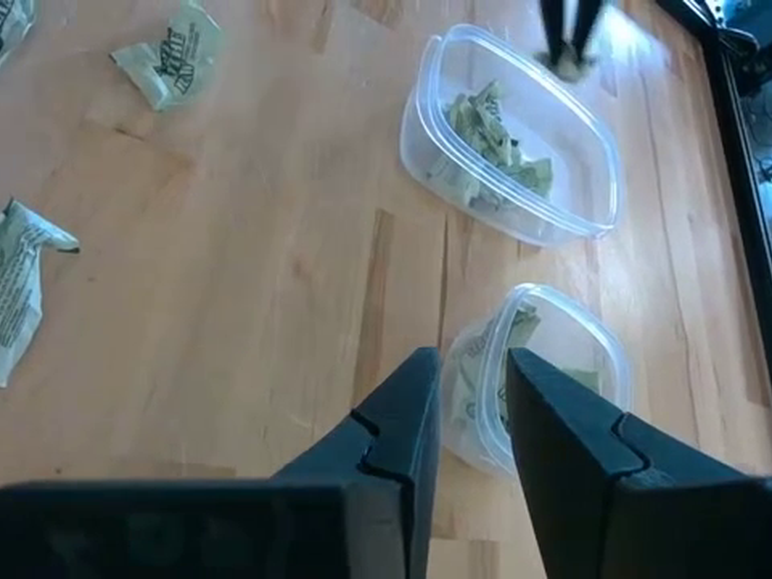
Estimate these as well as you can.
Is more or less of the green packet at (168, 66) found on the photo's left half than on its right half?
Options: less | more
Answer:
more
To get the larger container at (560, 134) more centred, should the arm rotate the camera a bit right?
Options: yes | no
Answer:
yes
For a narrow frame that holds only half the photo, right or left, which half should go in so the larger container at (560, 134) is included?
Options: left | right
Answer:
right
